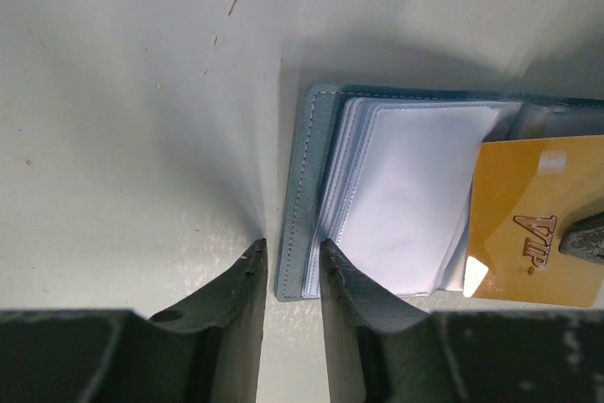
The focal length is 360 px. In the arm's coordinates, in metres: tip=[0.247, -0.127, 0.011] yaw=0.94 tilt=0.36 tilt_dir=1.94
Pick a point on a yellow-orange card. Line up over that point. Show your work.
Yellow-orange card: at (549, 180)
Where the gripper would land: (291, 246)
Error right in the picture: about 0.096 m
Error up in the picture: about 0.031 m
Picture right, in the arm's axes = (cos(yaw), sin(yaw)) = (cos(0.94), sin(0.94)) = (0.590, 0.808)
Picture up, in the arm's axes = (-sin(yaw), cos(yaw)) = (-0.808, 0.590)
Move = error right * picture right + error up * picture up = 0.096 * (0.590, 0.808) + 0.031 * (-0.808, 0.590) = (0.032, 0.096) m
New position = tip + move = (0.247, -0.127) + (0.032, 0.096) = (0.279, -0.031) m
Length of the move = sqrt(0.032^2 + 0.096^2) = 0.101 m
Lined up before the move (within 0.02 m)? 0.101 >= 0.02, so no
